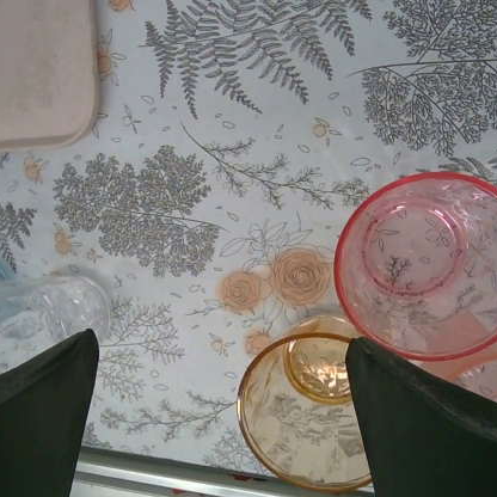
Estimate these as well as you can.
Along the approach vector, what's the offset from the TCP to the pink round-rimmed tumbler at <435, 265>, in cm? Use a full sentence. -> To be level with the pink round-rimmed tumbler at <435, 265>, the gripper must still advance 11.3 centimetres.
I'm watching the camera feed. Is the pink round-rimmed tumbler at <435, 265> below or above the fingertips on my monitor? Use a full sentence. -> The pink round-rimmed tumbler at <435, 265> appears above the fingertips in the picture.
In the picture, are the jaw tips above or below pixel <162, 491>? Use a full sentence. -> The jaw tips appear above pixel <162, 491> in the picture.
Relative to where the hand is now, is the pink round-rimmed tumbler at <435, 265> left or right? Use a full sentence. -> Aligning the TCP with the pink round-rimmed tumbler at <435, 265> requires a shift to the right.
